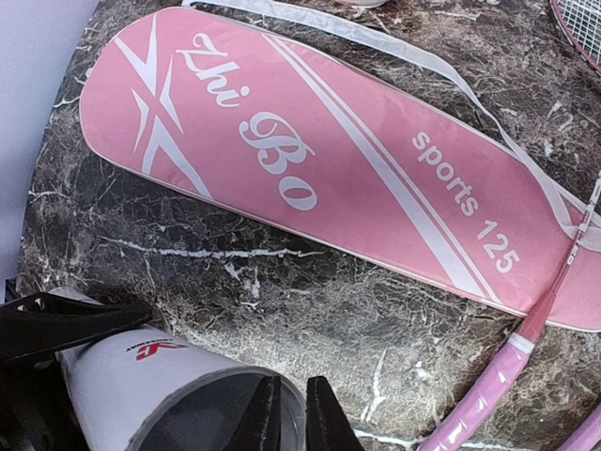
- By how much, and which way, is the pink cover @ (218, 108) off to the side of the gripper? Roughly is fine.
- 8 centimetres left to line up with the pink cover @ (218, 108).
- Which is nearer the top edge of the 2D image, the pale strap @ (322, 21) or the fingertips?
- The pale strap @ (322, 21) is nearer the top of the 2D image than the fingertips.
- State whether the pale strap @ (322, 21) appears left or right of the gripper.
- Right!
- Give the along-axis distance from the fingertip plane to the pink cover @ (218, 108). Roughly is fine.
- It's 27 centimetres.
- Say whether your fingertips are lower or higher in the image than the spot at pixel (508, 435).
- The fingertips are higher in the image.
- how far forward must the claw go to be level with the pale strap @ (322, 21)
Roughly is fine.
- 27 centimetres forward.
